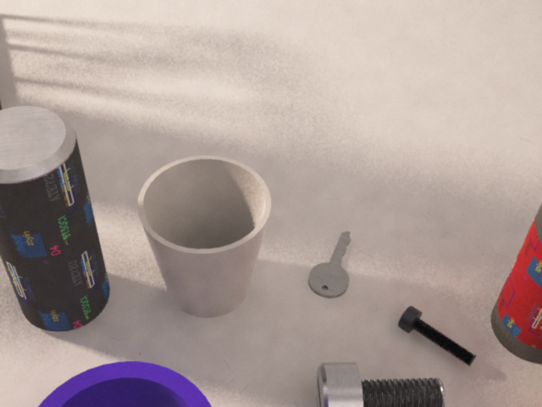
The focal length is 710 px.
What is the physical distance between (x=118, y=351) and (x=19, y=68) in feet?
0.953

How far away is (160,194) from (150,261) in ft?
0.210

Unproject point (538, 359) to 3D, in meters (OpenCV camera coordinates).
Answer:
(0.156, 0.090, 0.416)

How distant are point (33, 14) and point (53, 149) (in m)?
0.360

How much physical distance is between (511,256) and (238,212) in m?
0.186

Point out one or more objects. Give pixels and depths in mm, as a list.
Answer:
- can (48, 222): 351 mm
- key (331, 272): 456 mm

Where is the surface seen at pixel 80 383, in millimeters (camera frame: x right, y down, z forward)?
(-93, 88, 349)

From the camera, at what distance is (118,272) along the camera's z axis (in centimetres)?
45.4

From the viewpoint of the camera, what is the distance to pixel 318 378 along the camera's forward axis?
38.9cm

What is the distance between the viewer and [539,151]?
1.787ft

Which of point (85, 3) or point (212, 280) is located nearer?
point (212, 280)

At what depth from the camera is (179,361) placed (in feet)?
1.354

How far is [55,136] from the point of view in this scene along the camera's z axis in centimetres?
34.2

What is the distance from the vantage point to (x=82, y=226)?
373 millimetres

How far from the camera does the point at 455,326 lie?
0.435 m

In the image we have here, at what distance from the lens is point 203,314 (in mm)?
429

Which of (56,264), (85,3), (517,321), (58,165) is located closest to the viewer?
(58,165)

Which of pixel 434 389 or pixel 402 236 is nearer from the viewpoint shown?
pixel 434 389
